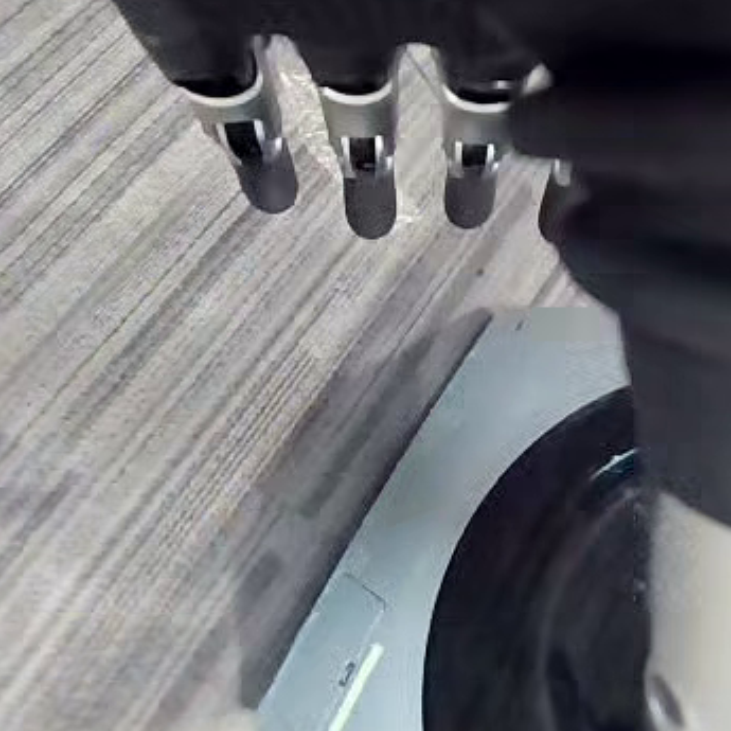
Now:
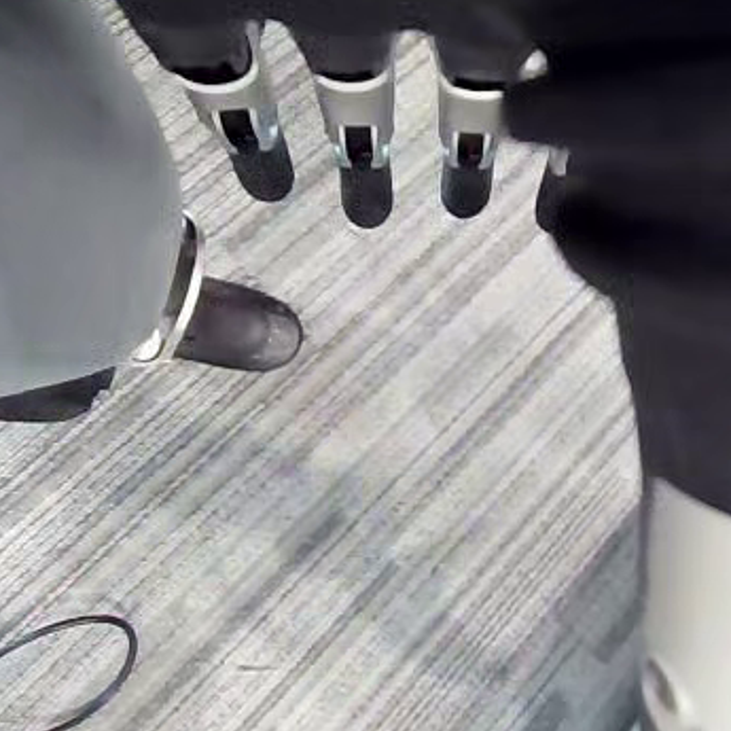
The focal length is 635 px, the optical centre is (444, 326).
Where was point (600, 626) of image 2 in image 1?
[304, 488]
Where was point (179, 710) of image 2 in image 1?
out of view
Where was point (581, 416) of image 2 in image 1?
[266, 304]
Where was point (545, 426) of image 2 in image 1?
[229, 318]
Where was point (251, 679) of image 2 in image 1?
out of view
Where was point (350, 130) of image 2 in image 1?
on the gripper
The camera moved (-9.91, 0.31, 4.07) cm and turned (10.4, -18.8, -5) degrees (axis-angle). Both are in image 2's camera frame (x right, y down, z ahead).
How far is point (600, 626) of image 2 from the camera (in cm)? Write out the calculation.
In image 1: (304, 488)
Lens distortion: small
Without the rotation = (304, 488) rotated by (-10.4, 18.8, 5) degrees = (494, 609)
Shift in x = 494 - 600 = -106 px
Pixels from centre = 494 - 444 = 50 px
Depth = (focal length * move right - pixels from centre * move ahead) / shift = (635 * (-9.91) - 50 * 4.07) / (-106) = (-6292.85 - 203.5) / (-106) = -6496.35 / (-106) = 61.3 cm
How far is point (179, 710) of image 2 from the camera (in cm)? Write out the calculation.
In image 1: out of view, so can't triangulate
Depth by eye: about 49.9 cm
